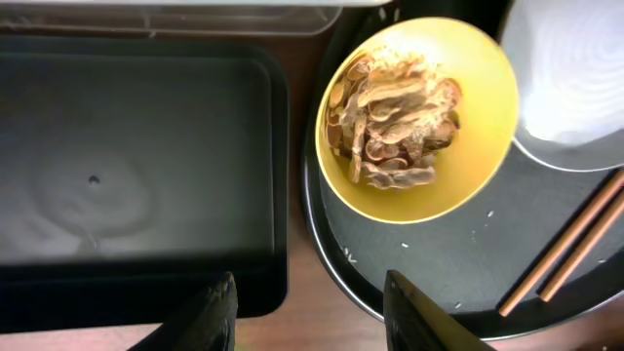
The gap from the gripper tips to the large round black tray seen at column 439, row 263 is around 22.3 centimeters.
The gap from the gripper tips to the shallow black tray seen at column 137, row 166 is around 17.7 centimeters.
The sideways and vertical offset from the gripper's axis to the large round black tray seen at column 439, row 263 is 11.4 centimeters to the right and 12.2 centimeters down.
